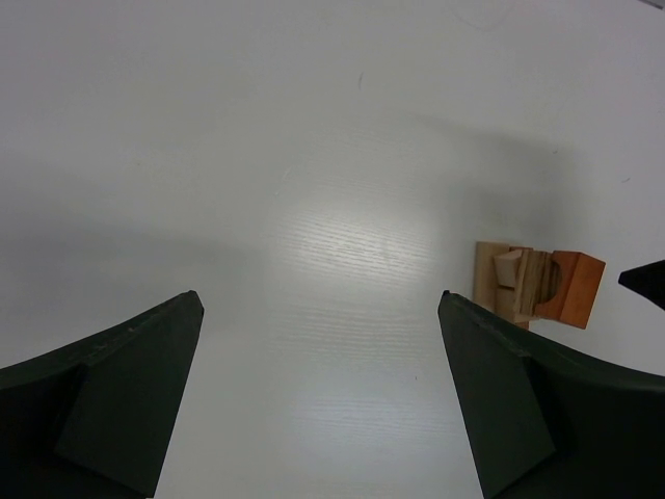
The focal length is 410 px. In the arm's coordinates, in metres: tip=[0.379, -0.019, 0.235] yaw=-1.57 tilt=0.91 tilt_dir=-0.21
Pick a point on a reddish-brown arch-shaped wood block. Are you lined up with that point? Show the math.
Reddish-brown arch-shaped wood block: at (572, 306)
Going straight down, the gripper lands at: (261, 274)
Error right in the image ≈ 0.242 m
Error up in the image ≈ -0.025 m
Image right, in the arm's axes = (cos(yaw), sin(yaw)) = (cos(-1.57), sin(-1.57)) = (0.001, -1.000)
Image up, in the arm's axes = (-sin(yaw), cos(yaw)) = (1.000, 0.001)
Move = error right × image right + error up × image up = 0.242 × (0.001, -1.000) + (-0.025) × (1.000, 0.001) = (-0.025, -0.242) m
Target = tip + move = (0.379, -0.019) + (-0.025, -0.242) = (0.354, -0.261) m
Distance to move = √((-0.025)² + (-0.242)²) = 0.243 m
Lined up (within 0.02 m)? 0.243 ≥ 0.02, so no
